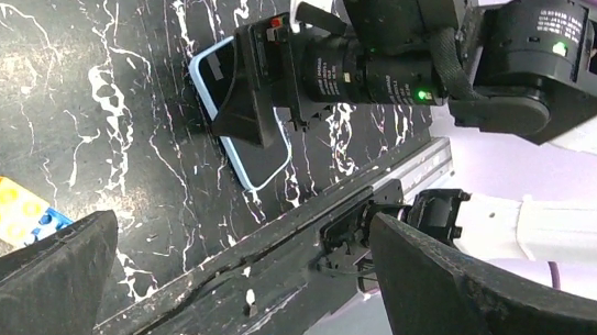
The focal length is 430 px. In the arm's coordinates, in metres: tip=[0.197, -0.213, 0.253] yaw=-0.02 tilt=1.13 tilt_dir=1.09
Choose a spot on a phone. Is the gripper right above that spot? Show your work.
Phone: pixel (257, 166)
Spot straight below the gripper: (48, 209)
Gap right in the picture ≈ 0.224 m
Gap up in the picture ≈ 0.043 m
Picture right, in the arm's axes = (cos(yaw), sin(yaw)) = (cos(-0.02), sin(-0.02)) = (1.000, -0.020)
Picture up, in the arm's axes = (-sin(yaw), cos(yaw)) = (0.020, 1.000)
Move = gap right · picture right + gap up · picture up = 0.224 · (1.000, -0.020) + 0.043 · (0.020, 1.000) = (0.225, 0.039) m
Target = tip + move = (0.197, -0.213) + (0.225, 0.039) = (0.422, -0.174) m
Length of the move = √(0.225² + 0.039²) = 0.228 m
Lined up (within 0.02 m)? 0.228 ≥ 0.02, so no
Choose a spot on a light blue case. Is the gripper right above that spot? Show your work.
Light blue case: pixel (203, 92)
Spot straight below the gripper: (48, 209)
Gap right in the picture ≈ 0.145 m
Gap up in the picture ≈ 0.109 m
Picture right, in the arm's axes = (cos(yaw), sin(yaw)) = (cos(-0.02), sin(-0.02)) = (1.000, -0.020)
Picture up, in the arm's axes = (-sin(yaw), cos(yaw)) = (0.020, 1.000)
Move = gap right · picture right + gap up · picture up = 0.145 · (1.000, -0.020) + 0.109 · (0.020, 1.000) = (0.147, 0.106) m
Target = tip + move = (0.197, -0.213) + (0.147, 0.106) = (0.344, -0.107) m
Length of the move = √(0.147² + 0.106²) = 0.181 m
Lined up (within 0.02 m)? 0.181 ≥ 0.02, so no
